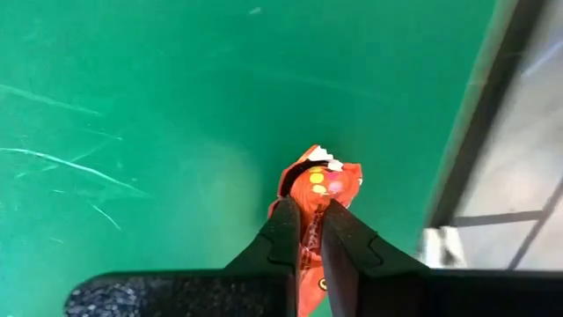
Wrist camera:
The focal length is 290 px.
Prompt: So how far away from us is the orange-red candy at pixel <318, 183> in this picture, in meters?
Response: 0.104

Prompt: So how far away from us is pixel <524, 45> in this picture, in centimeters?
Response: 12.1

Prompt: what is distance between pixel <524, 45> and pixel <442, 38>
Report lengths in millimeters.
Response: 43

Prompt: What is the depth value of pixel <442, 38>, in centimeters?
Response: 11.0

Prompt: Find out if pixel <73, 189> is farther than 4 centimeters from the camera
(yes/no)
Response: Yes.

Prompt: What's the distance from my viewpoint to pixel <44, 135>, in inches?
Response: 3.7

